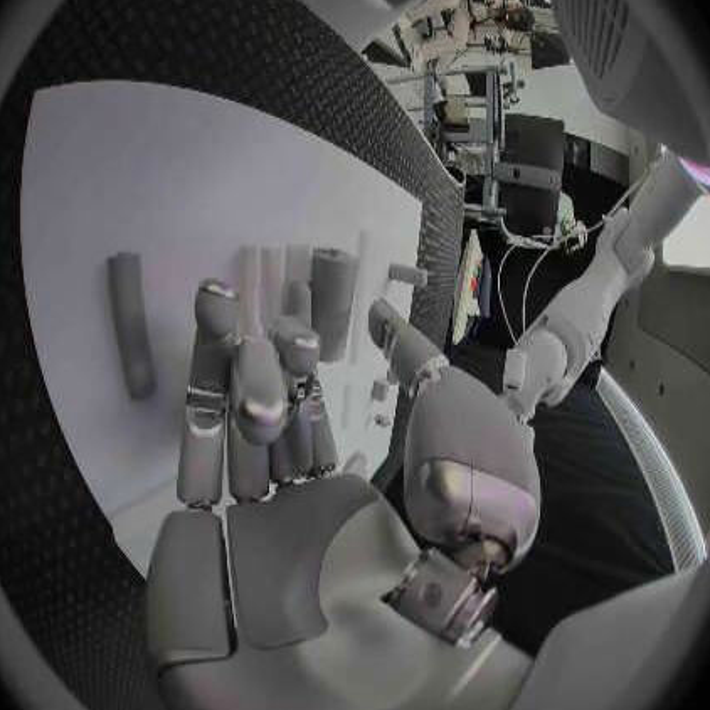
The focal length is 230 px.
### Report the depth value at the surface at <367, 291>. Roughly is fine.
approximately 21 centimetres

### Tell me the distance from the viewpoint to the surface at <221, 162>. Roughly is fine.
approximately 8 centimetres

### Check which of the surface at <470, 313> and the surface at <327, 137> is farther from the camera.
the surface at <470, 313>

### What distance separates the surface at <275, 217> from the camera? Roughly is fine.
approximately 12 centimetres

